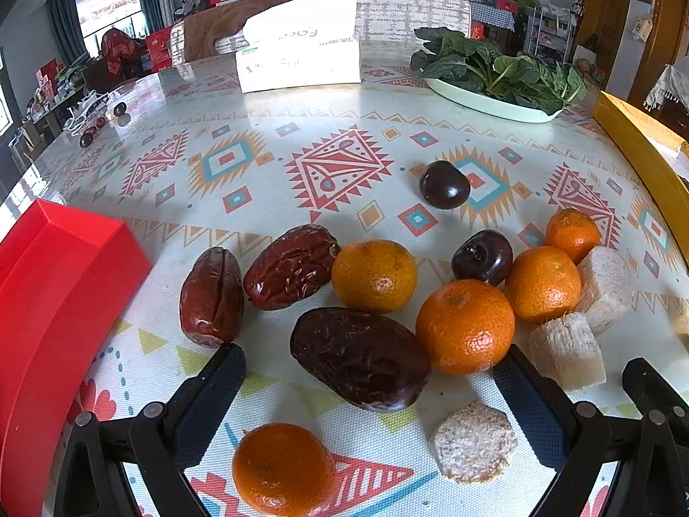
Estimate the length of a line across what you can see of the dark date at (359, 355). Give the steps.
Actual size ~ 3.0 cm
Edges: (337, 393), (383, 316)
Size in pixels = sqrt((383 - 337)**2 + (393 - 316)**2) = 90 px
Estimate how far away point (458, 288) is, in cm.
10.1
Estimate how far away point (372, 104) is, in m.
0.250
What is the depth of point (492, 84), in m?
0.235
